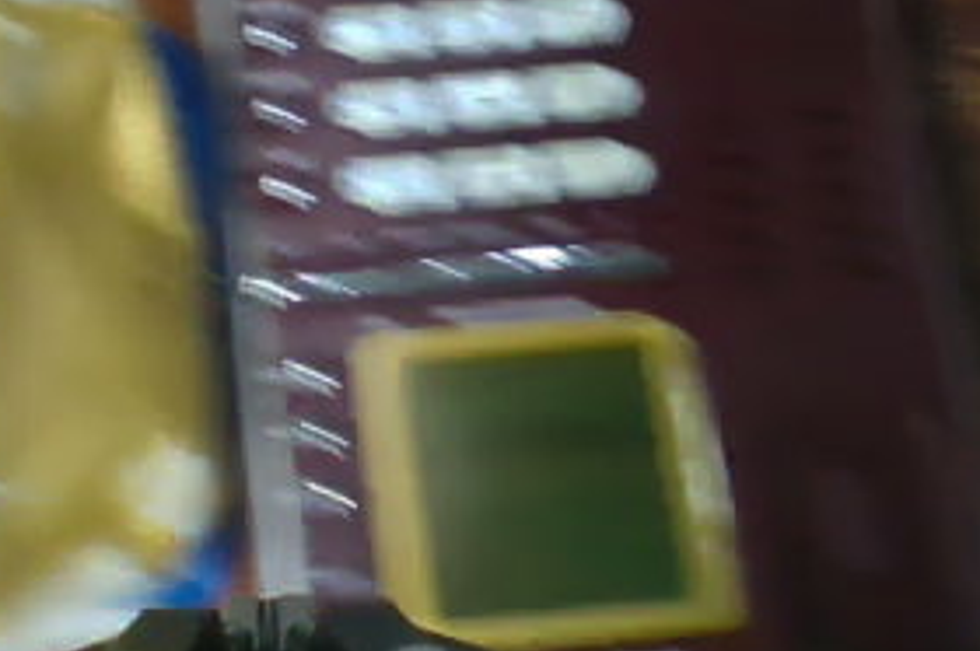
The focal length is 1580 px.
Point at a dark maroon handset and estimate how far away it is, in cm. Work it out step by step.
Pixel: (561, 61)
Edges: (235, 329), (956, 254)
Apparent size = √((956 − 235)² + (329 − 254)²) = 725 px
Actual size ≈ 16.6 cm
Depth = focal length × actual size ÷ apparent size = 1580 × 16.6 ÷ 725 = 36.2 cm
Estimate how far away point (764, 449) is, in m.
0.352
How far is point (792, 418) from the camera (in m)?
0.354
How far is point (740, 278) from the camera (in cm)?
36.1
